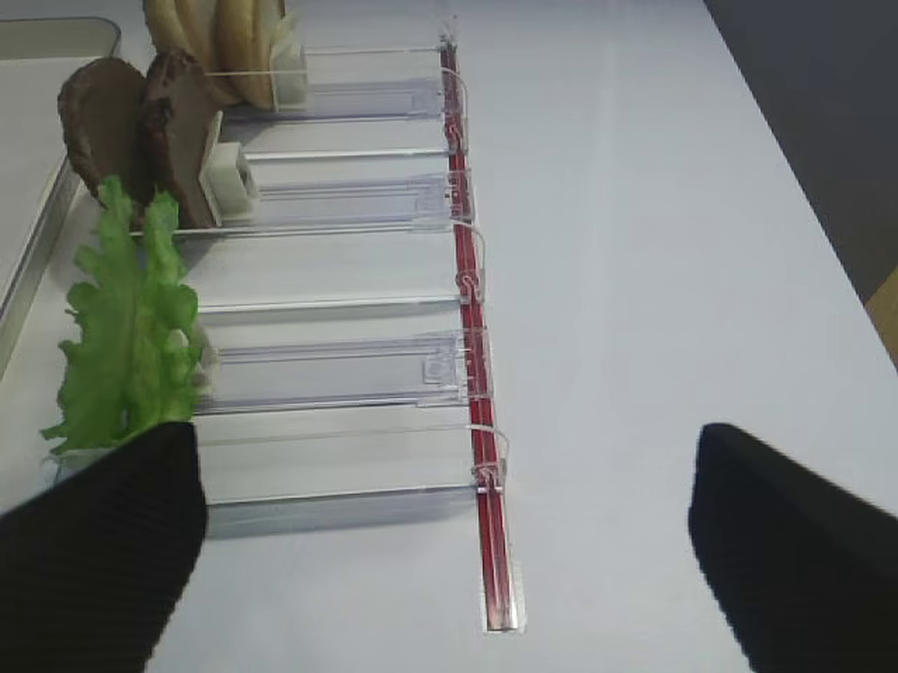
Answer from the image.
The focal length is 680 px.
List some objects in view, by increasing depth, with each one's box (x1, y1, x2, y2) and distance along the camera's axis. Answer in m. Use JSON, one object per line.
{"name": "green lettuce leaf", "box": [42, 177, 202, 454], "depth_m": 0.257}
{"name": "bread slice", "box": [58, 57, 154, 205], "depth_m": 0.324}
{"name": "bread slice", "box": [139, 50, 220, 229], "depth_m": 0.329}
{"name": "bread slice", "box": [215, 0, 285, 109], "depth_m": 0.382}
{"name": "bread slice", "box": [143, 0, 240, 105], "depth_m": 0.383}
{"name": "metal tray", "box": [0, 18, 121, 377], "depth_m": 0.407}

